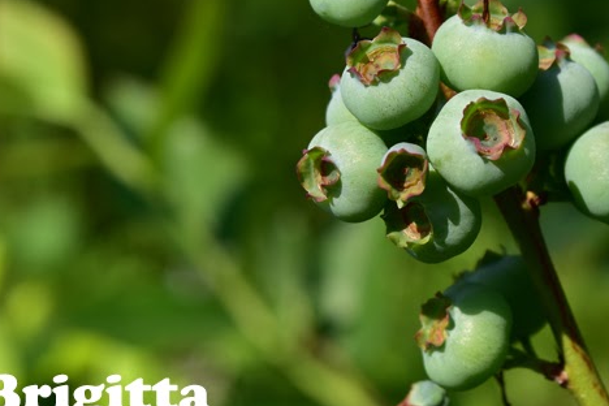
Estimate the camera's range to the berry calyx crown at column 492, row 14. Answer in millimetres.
180 millimetres
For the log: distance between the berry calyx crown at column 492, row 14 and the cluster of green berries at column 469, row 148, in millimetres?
16 millimetres
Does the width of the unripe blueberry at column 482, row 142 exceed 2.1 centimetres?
no
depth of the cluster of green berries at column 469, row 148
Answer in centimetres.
17.1 centimetres
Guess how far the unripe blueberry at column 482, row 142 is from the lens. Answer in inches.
6.7 inches
